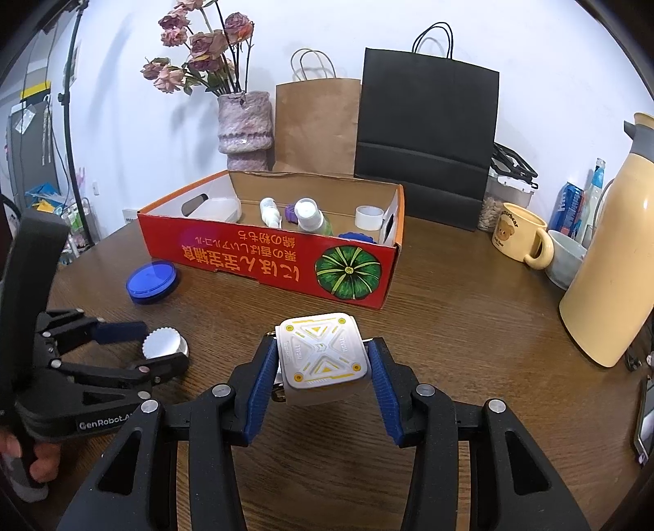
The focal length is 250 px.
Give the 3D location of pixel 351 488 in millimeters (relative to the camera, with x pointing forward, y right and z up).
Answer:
(108, 16, -125)

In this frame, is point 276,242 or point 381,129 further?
point 381,129

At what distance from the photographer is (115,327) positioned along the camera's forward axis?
147mm

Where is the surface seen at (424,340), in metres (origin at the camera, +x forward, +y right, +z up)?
(0.208, 0.090, -0.057)

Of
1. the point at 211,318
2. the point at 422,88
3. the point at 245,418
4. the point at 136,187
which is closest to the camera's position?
the point at 245,418

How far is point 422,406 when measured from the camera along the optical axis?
6.8cm

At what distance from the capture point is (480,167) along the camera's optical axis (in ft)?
1.165

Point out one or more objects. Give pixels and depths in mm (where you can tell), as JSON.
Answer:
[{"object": "red box", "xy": [269, 257], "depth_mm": 235}, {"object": "flower vase", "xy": [244, 128], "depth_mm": 458}, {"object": "cream thermos", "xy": [612, 261]}, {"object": "bear mug", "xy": [517, 239], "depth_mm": 323}]

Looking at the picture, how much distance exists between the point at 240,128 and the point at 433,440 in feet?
1.917

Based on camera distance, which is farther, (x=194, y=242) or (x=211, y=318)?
(x=194, y=242)

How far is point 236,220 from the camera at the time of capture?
14.59 inches

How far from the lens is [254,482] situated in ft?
0.353

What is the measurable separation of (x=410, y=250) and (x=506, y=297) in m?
0.150

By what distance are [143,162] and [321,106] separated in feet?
2.611

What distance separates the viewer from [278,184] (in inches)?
16.79

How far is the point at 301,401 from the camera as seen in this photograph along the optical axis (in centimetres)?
11.1

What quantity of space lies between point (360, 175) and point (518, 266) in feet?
1.090

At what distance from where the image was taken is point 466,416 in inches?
2.53
